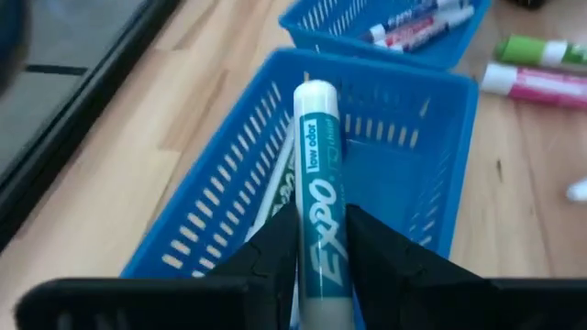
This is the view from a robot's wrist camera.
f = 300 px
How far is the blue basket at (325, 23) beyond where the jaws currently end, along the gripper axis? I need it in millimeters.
roughly 162 mm

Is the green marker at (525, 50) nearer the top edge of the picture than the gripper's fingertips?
yes

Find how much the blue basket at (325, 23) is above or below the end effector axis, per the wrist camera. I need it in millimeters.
up 83 mm

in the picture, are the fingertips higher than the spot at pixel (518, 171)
no

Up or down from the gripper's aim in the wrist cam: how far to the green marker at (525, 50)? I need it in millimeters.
up 62 mm

